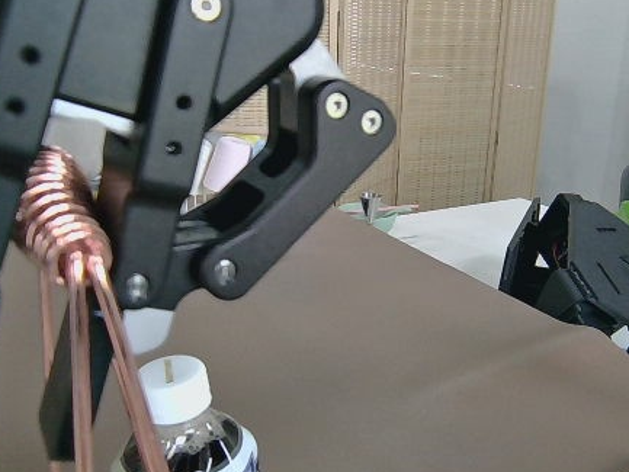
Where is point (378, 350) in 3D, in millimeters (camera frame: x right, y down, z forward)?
(73, 131, 758)

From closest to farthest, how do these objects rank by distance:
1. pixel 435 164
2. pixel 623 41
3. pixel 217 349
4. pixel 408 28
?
1. pixel 217 349
2. pixel 408 28
3. pixel 435 164
4. pixel 623 41

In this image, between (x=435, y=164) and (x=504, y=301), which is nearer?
(x=504, y=301)

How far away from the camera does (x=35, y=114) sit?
0.124 m

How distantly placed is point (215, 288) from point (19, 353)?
680 mm

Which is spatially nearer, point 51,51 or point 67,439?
point 51,51

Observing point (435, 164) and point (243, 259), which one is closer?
point (243, 259)

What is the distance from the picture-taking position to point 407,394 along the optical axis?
0.670 meters

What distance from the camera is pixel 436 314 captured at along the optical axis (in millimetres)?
853

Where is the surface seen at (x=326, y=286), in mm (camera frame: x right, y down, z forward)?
(16, 71, 937)

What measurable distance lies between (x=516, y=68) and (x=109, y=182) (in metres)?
2.503

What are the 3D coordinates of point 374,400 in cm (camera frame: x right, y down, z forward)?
(5.9, 16.3, 65.8)

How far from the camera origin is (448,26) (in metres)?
2.230

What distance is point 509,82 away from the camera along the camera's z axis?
2440 mm

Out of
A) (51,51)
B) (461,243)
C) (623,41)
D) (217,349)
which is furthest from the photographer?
(623,41)

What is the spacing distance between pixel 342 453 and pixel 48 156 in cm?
48.2

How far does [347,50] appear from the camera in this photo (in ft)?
6.365

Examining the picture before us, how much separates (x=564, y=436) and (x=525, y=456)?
5.6 centimetres

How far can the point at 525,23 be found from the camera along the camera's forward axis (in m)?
2.410

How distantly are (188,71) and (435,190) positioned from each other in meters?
2.322

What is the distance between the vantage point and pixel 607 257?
0.955 m

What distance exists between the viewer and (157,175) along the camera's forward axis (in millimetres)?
136

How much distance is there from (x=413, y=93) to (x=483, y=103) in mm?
315
